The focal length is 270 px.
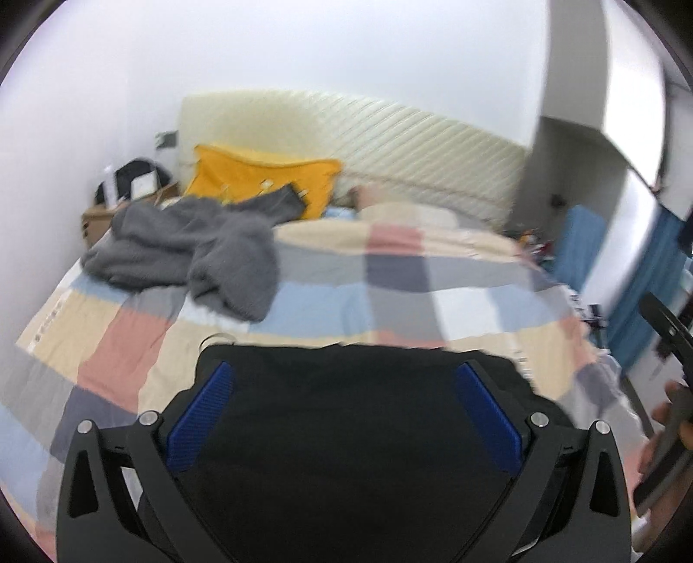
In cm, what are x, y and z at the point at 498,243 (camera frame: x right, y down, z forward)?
(61.8, -17.0, 92.7)

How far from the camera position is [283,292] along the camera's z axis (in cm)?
58.7

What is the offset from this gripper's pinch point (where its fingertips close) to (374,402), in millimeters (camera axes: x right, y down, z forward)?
(30, 80, 112)

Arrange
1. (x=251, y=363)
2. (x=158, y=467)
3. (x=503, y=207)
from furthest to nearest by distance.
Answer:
1. (x=503, y=207)
2. (x=251, y=363)
3. (x=158, y=467)

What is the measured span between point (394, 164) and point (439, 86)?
485 mm

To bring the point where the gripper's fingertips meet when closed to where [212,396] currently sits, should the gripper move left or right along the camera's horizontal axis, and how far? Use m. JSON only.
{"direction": "left", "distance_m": 0.050}

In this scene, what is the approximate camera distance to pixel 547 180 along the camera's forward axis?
1.11m

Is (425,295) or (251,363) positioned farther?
(425,295)

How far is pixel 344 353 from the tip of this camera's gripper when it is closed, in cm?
16.8

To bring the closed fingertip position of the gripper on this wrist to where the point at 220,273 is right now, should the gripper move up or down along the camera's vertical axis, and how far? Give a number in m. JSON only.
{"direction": "up", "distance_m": 0.058}

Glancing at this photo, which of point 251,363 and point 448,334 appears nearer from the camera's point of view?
point 251,363

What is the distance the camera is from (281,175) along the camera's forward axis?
963mm

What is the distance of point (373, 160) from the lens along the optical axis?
42.26 inches

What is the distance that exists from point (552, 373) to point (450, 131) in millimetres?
1052

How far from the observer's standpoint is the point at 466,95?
0.95 m

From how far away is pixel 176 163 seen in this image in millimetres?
1095

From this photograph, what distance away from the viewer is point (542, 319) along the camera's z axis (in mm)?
631

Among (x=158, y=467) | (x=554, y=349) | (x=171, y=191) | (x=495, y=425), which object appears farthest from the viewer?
(x=171, y=191)

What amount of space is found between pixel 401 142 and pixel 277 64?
685 mm

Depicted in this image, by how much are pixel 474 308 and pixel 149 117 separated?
170.0cm

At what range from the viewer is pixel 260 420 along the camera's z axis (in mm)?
214

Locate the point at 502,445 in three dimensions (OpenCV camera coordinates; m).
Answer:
(0.050, 0.050, 0.062)

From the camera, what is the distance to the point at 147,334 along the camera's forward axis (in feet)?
1.37

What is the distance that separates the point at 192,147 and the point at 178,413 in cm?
129.5

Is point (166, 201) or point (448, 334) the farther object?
point (166, 201)

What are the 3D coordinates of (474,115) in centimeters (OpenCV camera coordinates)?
(65.1, -84.4, 100.9)

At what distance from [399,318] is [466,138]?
980 millimetres
